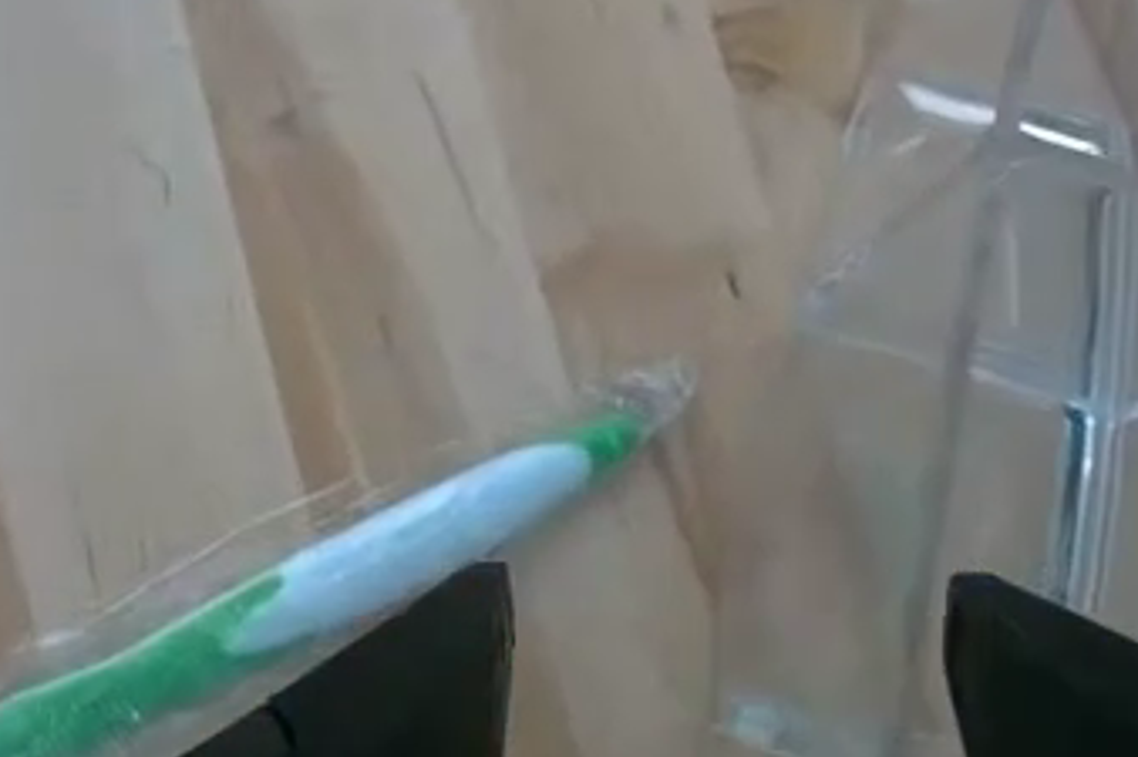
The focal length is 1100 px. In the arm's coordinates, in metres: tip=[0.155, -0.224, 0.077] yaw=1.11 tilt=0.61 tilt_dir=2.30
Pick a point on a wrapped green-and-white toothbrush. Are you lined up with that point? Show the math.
Wrapped green-and-white toothbrush: pixel (304, 590)
Spot straight below the gripper: (585, 633)
Gap right in the picture ≈ -0.045 m
Gap up in the picture ≈ 0.007 m
Picture right, in the arm's axes = (cos(yaw), sin(yaw)) = (cos(1.11), sin(1.11)) = (0.445, 0.896)
Picture up, in the arm's axes = (-sin(yaw), cos(yaw)) = (-0.896, 0.445)
Move = gap right * picture right + gap up * picture up = -0.045 * (0.445, 0.896) + 0.007 * (-0.896, 0.445) = (-0.026, -0.037) m
Goal = tip + move = (0.155, -0.224) + (-0.026, -0.037) = (0.129, -0.261) m
Length of the move = sqrt((-0.026)^2 + (-0.037)^2) = 0.045 m
Lined up (within 0.02 m)? 0.045 >= 0.02, so no
